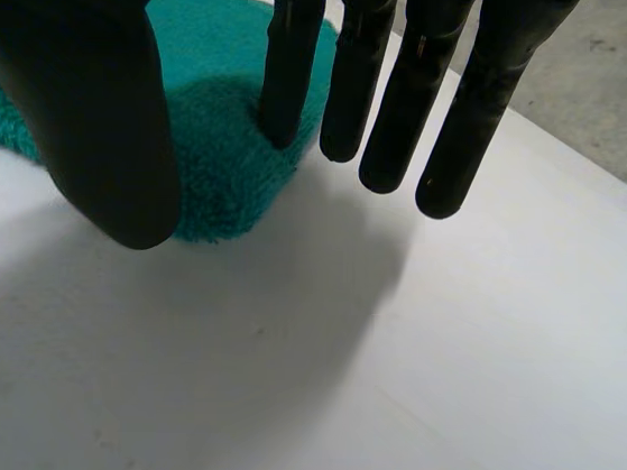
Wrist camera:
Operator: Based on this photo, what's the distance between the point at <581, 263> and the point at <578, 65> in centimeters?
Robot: 38.6 cm.
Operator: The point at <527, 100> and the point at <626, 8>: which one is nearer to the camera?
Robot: The point at <626, 8>.
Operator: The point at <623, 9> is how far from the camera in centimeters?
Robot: 49.0 cm.
